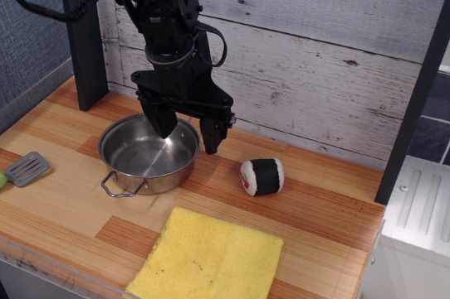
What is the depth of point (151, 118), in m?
0.474
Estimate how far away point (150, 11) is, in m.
0.374
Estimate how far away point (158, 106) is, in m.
0.469
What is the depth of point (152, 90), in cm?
45.8
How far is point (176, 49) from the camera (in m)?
0.388
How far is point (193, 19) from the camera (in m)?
0.386
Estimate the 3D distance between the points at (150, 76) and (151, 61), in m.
0.056
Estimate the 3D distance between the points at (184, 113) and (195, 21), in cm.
8.9
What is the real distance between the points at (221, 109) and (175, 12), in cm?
9.5
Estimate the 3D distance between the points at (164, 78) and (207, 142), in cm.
7.3
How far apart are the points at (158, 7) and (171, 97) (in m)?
0.080
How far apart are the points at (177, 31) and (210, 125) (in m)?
0.087
